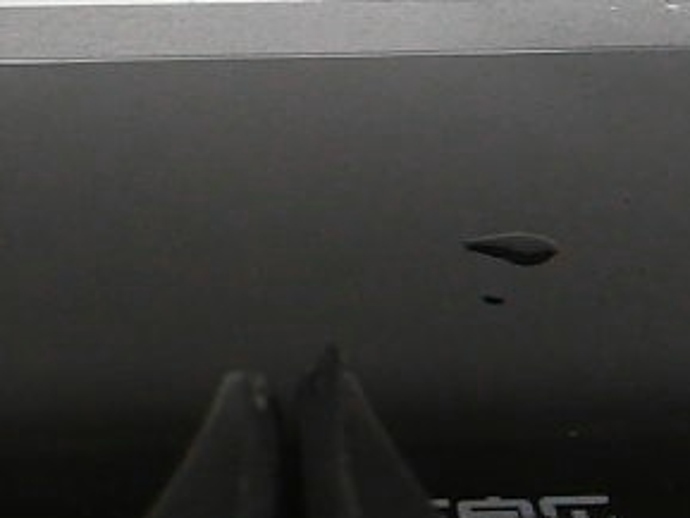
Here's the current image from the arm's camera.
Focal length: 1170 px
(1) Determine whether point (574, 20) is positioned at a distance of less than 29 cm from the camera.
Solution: no
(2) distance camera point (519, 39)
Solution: It's about 50.8 cm away.
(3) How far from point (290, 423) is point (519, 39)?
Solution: Approximately 41.9 cm.
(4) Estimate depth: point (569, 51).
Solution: About 49.1 cm.
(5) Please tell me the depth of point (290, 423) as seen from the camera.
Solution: The camera is 11.2 cm from point (290, 423).
